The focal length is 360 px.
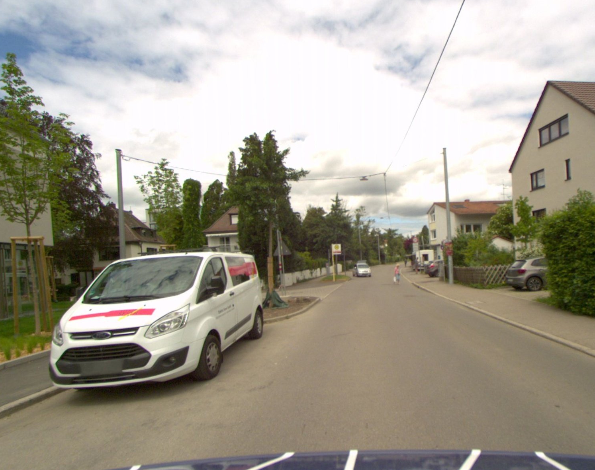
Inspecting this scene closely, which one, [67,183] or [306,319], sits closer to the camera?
[67,183]

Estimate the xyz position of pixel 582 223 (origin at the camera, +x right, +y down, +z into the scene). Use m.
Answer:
(6.78, -0.29, 7.69)

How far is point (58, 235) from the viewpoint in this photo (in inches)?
783

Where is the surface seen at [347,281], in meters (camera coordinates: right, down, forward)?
(4.72, 4.19, 32.13)

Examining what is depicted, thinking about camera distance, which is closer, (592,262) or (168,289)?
(168,289)

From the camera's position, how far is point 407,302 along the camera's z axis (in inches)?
582

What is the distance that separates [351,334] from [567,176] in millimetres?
21345

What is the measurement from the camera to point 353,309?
13282mm

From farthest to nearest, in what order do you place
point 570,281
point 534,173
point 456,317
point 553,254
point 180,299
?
point 534,173 → point 456,317 → point 553,254 → point 570,281 → point 180,299

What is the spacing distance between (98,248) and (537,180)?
136 feet

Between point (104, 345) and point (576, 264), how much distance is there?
382 inches

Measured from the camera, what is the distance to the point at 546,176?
75.5ft

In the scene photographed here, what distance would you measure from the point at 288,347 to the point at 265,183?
23.6 feet

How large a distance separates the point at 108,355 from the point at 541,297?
13949 millimetres

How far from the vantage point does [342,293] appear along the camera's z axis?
20718 mm

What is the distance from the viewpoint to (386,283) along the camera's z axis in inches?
1154

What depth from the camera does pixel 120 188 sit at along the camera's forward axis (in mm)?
22492

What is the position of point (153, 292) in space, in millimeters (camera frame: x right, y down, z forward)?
(-2460, 1049, 6821)

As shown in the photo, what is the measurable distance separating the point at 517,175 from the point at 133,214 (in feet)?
165

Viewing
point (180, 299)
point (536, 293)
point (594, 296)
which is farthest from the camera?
point (536, 293)

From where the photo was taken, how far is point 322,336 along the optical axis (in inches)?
333

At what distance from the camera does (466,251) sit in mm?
21129

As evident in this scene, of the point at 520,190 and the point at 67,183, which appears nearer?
the point at 67,183
